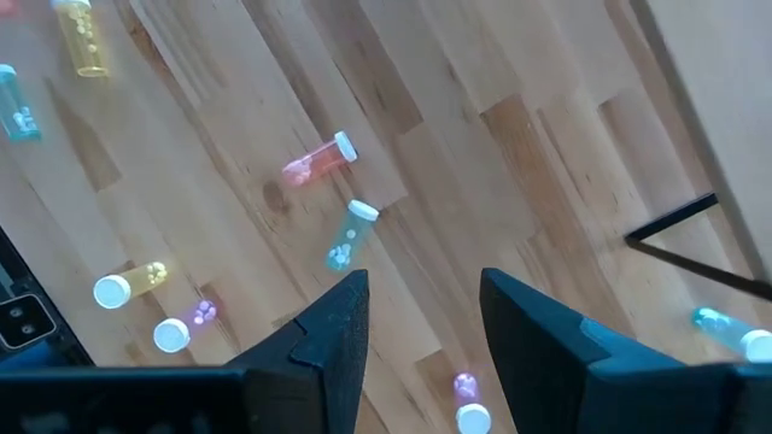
Q: Which way, left or right, should the view swing so the shot moves off the pink bottle at (335,152) and onto the white cap at (170,333)?
[A] left [B] right
A: A
Q: Which horizontal direction in the camera image points from the pink bottle at (335,152) toward the white cap at (170,333): right or left?
[A] right [B] left
A: B
Q: To drag a selection box from the center of the pink bottle at (335,152) to the center of the white cap at (170,333) in top-origin pixel coordinates, would the y displacement be positive or negative?
[A] positive [B] negative
A: A
